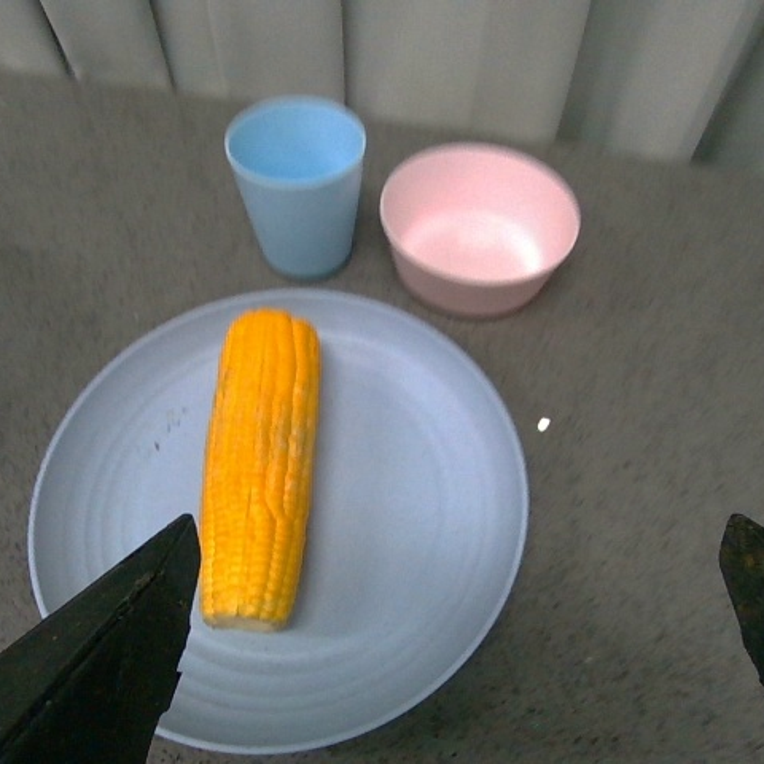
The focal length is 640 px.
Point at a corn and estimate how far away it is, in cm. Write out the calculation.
Position in the image: (260, 446)
Edges: (206, 464), (310, 473)
Span in the image = √((310 − 206)² + (473 − 464)²) = 104 px
Real span ≈ 4.6 cm
Depth = focal length × real span ÷ span in the image = 640 × 4.6 ÷ 104 = 28.3 cm
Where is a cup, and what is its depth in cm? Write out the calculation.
Position in the image: (295, 147)
Edges: (239, 187), (360, 187)
Span in the image = 360 − 239 = 121 px
Real span ≈ 6.6 cm
Depth = focal length × real span ÷ span in the image = 640 × 6.6 ÷ 121 = 34.9 cm
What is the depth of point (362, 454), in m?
0.33
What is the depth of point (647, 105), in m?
0.47
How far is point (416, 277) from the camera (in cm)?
37.0
